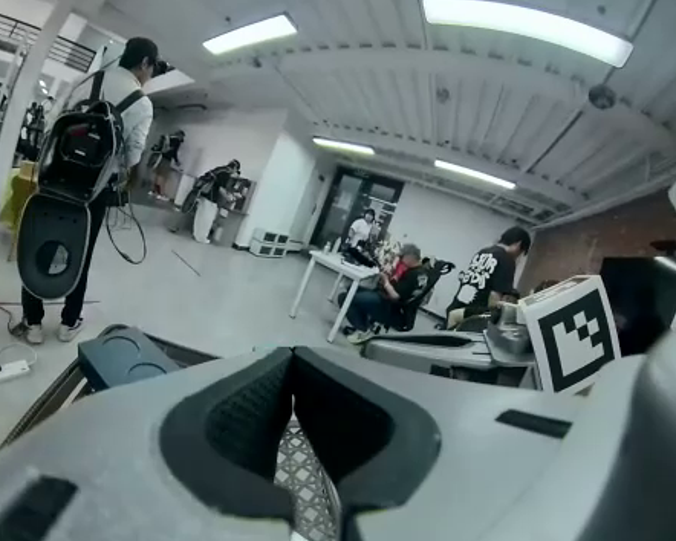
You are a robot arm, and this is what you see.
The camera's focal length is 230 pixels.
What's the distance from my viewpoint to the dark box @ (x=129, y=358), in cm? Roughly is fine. The z-distance from the camera to the dark box @ (x=129, y=358) is 35cm.
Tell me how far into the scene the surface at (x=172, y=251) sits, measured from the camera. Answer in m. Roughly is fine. The camera sees the surface at (x=172, y=251) at a depth of 2.61m.
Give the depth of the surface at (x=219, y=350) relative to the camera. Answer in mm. From the viewpoint of this photo, the surface at (x=219, y=350) is 1535mm away.
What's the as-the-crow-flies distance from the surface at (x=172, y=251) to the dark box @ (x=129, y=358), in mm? The Euclidean distance from the surface at (x=172, y=251) to the dark box @ (x=129, y=358) measures 2919mm.
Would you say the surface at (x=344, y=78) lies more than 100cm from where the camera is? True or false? true
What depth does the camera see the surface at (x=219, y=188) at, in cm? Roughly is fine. The camera sees the surface at (x=219, y=188) at a depth of 339cm.
